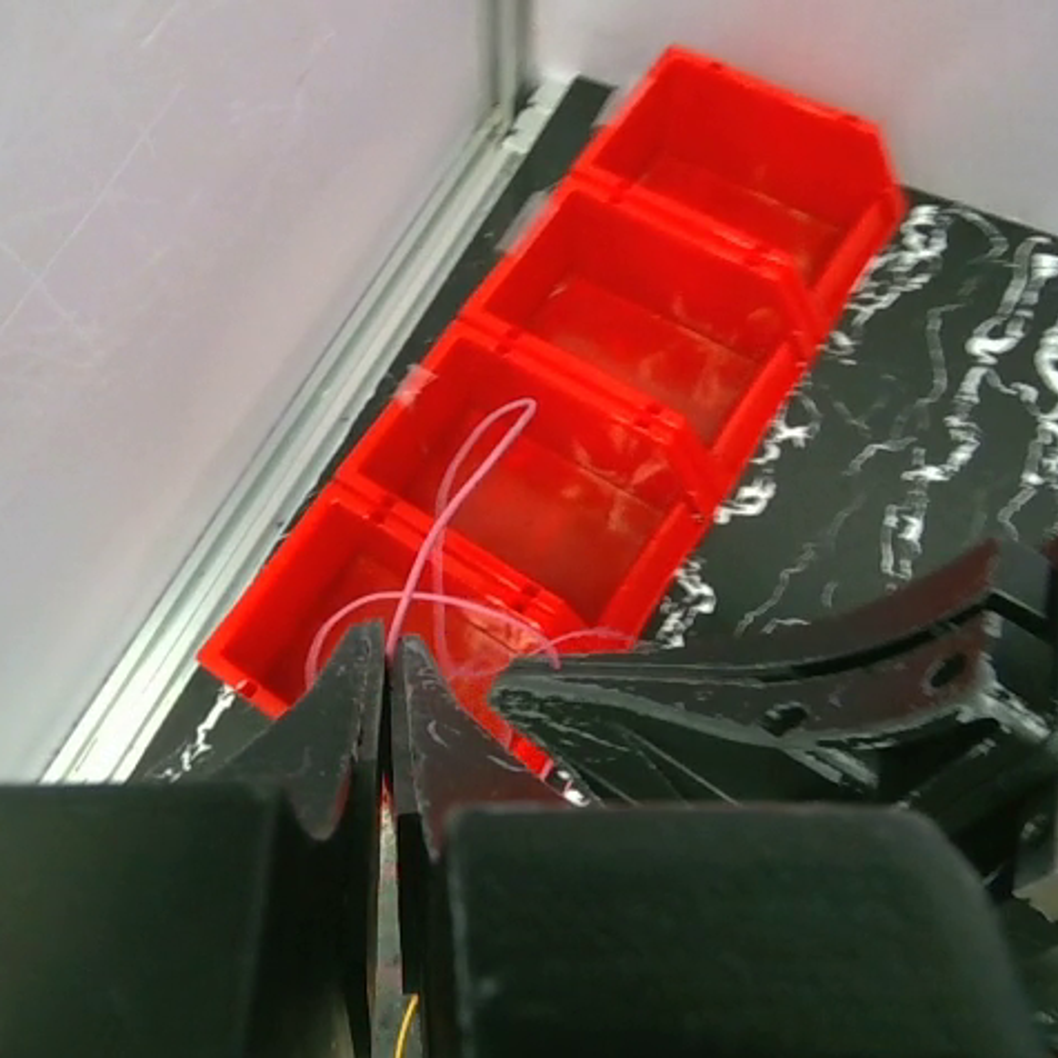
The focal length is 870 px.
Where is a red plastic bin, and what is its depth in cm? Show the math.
Pixel: (716, 145)
Edges: (633, 94), (878, 247)
Size in pixels = √((878 − 633)² + (247 − 94)²) = 289 px
Physical size ≈ 18.0 cm
Distance = focal length × physical size ÷ size in pixels = 870 × 18.0 ÷ 289 = 54.2 cm
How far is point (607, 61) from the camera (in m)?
0.624
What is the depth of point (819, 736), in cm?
15.9
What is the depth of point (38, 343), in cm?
38.5
